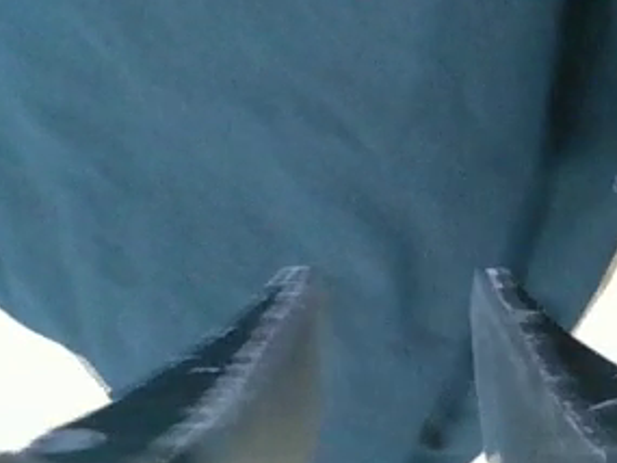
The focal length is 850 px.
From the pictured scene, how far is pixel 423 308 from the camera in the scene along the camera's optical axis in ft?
0.732

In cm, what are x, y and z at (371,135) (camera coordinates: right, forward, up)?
(1.7, 21.6, 2.6)

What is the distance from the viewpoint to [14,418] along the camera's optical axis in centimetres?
42.3

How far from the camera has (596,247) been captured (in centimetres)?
18.8

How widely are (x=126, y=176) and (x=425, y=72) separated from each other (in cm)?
11.9

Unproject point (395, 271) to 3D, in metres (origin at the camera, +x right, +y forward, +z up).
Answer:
(0.024, 0.225, -0.010)

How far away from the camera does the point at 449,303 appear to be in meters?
0.218

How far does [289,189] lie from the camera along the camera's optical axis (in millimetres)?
239

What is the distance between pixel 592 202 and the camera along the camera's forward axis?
0.186 meters

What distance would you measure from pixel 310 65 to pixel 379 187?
37 mm

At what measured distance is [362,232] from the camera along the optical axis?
227 mm

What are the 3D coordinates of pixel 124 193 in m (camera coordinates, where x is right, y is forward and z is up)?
(-0.060, 0.283, 0.014)

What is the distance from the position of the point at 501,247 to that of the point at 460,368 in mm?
38

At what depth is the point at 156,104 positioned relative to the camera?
261mm

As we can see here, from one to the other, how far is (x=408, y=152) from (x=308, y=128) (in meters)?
0.031

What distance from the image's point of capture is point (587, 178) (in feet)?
0.607
